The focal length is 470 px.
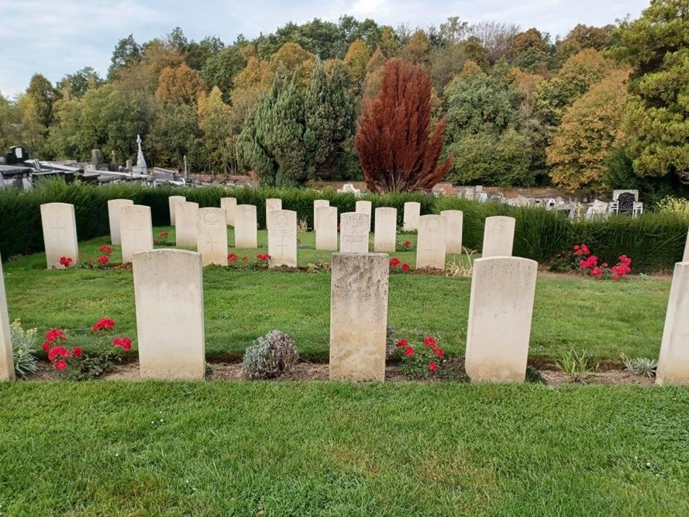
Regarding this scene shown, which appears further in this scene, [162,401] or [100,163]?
[100,163]

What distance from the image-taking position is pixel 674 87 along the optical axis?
63.4ft

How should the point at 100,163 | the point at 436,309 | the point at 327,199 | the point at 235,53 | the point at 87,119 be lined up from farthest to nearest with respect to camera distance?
1. the point at 235,53
2. the point at 87,119
3. the point at 100,163
4. the point at 327,199
5. the point at 436,309

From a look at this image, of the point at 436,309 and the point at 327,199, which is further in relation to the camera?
the point at 327,199

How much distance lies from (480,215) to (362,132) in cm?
1195

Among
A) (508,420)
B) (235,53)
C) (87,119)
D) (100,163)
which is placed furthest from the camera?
(235,53)

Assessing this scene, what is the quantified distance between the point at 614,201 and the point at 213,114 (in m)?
32.0

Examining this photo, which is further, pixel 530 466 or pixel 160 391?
pixel 160 391

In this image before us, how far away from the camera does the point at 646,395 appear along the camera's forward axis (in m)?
4.14

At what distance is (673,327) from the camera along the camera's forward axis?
4.41 metres

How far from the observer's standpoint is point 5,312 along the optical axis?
4212 mm

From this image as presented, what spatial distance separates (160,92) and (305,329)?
50.1 metres

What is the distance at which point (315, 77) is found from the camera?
30332 mm

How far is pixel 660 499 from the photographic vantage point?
283 cm

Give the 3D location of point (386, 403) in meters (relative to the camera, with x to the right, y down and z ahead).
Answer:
(0.35, 1.22, 3.91)

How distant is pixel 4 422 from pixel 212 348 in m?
1.99

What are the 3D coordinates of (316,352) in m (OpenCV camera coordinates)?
(-0.31, 1.03, 5.12)

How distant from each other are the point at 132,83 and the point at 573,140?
43.2m

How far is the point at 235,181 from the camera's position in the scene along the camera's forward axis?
3910 centimetres

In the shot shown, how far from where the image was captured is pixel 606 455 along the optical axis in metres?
3.25

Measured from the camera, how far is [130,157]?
41.9 metres

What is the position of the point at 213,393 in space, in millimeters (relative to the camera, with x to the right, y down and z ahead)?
(-1130, 1162, 4005)

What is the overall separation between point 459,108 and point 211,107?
21.5 meters
